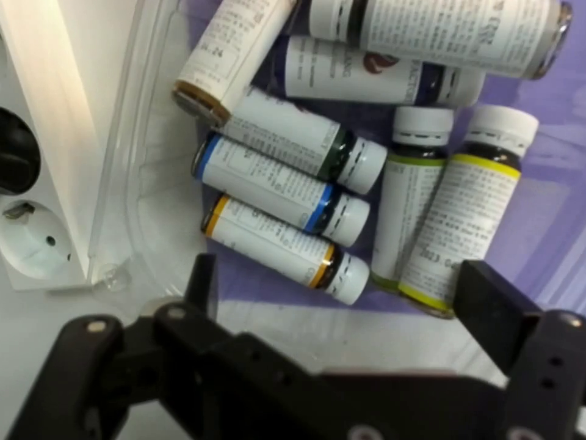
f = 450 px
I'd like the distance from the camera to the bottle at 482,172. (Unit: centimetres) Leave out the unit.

15.8

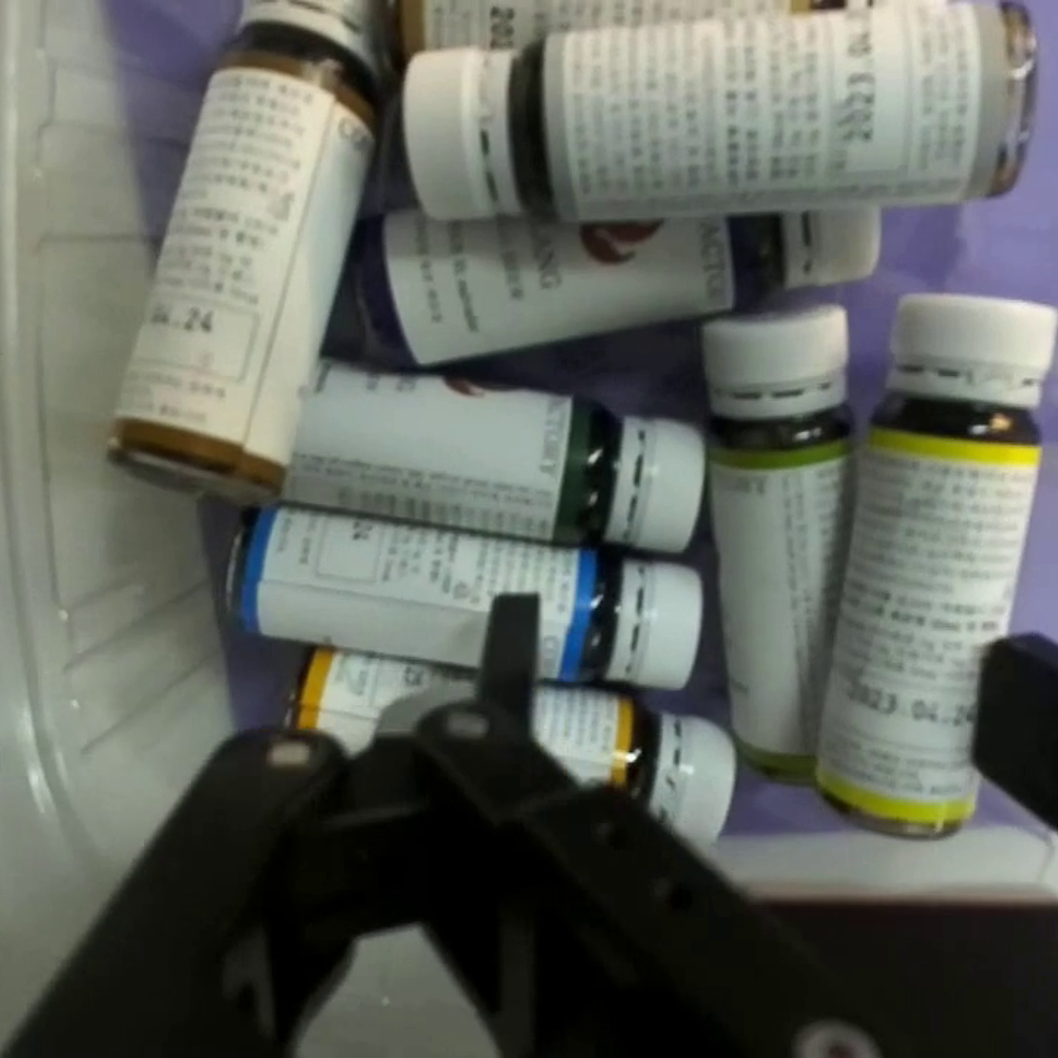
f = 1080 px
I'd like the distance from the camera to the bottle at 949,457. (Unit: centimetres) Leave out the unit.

15.1

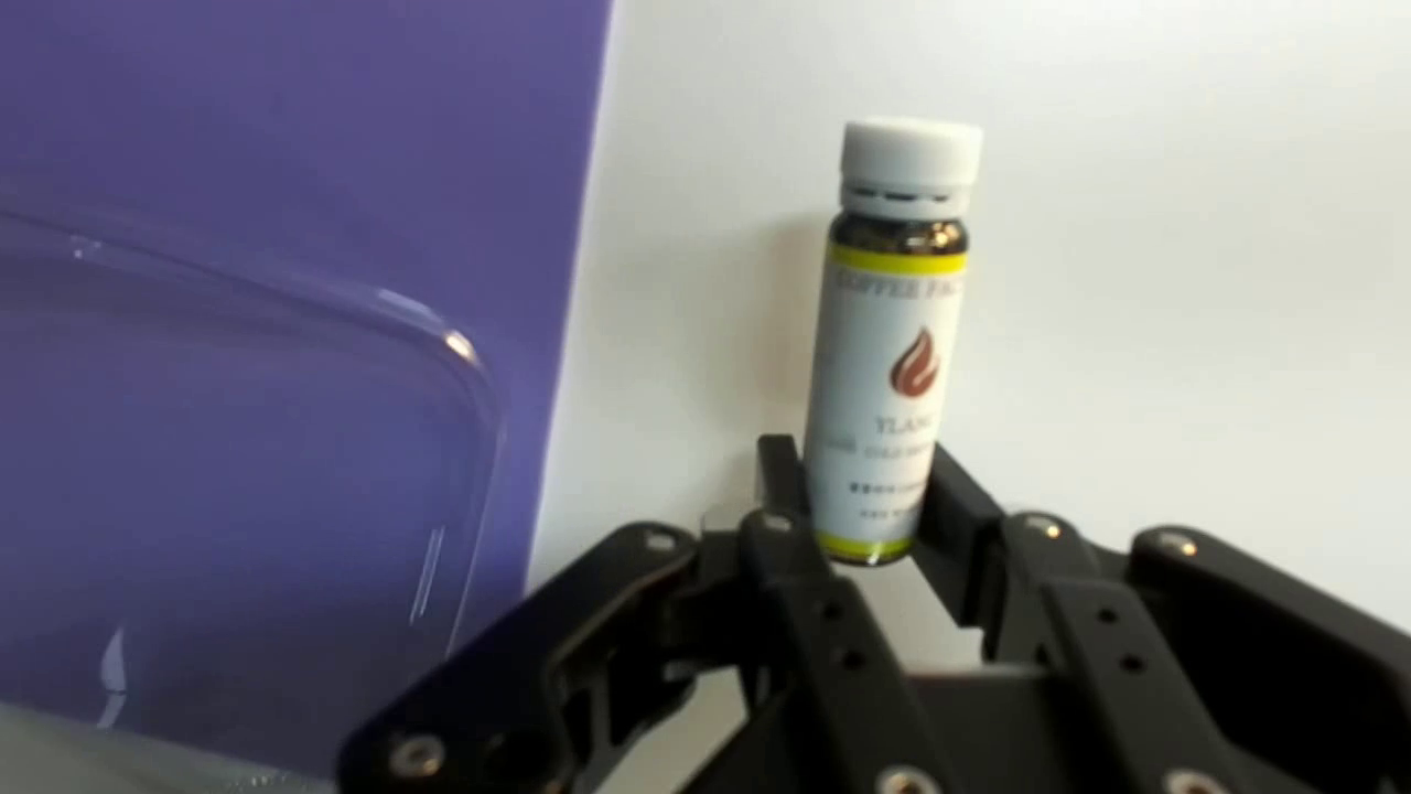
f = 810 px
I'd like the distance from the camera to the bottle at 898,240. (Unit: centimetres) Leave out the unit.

13.3

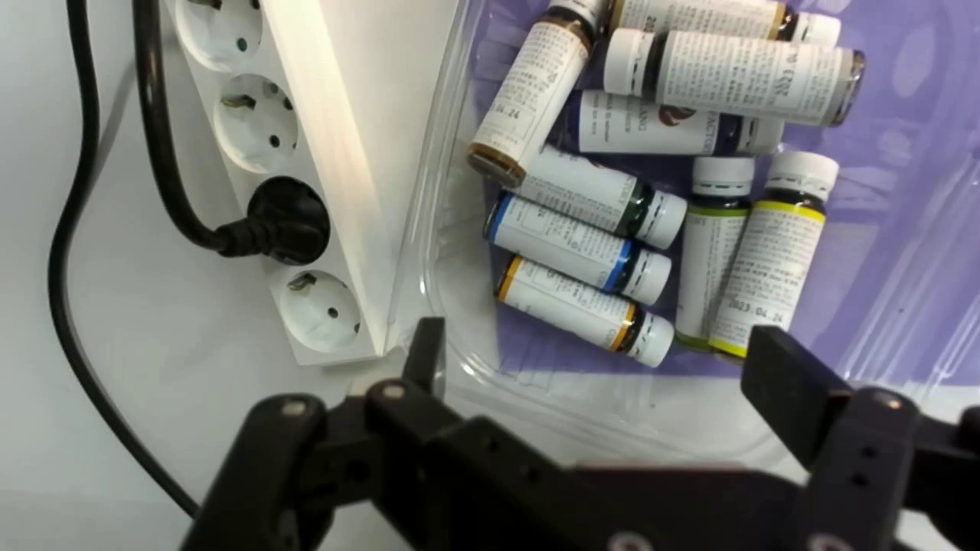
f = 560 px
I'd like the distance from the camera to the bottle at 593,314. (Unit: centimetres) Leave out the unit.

23.5

